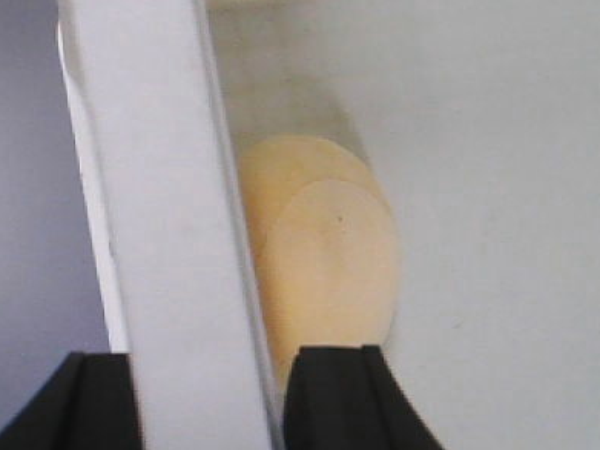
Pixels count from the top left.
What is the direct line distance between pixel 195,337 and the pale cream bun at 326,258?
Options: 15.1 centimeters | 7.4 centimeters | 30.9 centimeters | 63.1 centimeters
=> 15.1 centimeters
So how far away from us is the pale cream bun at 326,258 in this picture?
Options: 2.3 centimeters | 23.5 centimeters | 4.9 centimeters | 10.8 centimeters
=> 23.5 centimeters
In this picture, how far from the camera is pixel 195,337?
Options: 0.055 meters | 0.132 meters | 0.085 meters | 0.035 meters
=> 0.085 meters
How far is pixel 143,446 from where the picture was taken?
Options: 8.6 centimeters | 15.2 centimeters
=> 8.6 centimeters
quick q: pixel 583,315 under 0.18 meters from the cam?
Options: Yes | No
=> No
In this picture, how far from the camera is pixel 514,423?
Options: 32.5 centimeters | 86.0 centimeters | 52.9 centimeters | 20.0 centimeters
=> 32.5 centimeters
